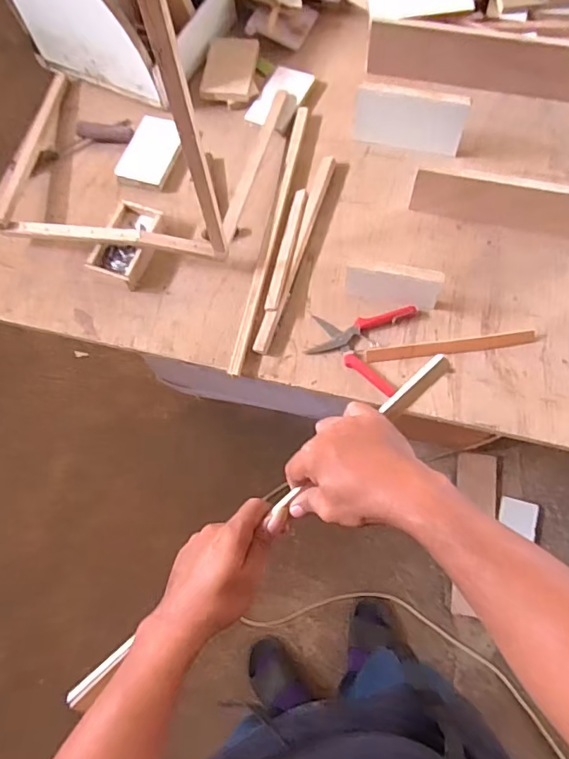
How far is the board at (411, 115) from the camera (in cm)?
91.6
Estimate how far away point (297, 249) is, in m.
0.863
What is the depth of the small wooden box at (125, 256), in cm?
88.6
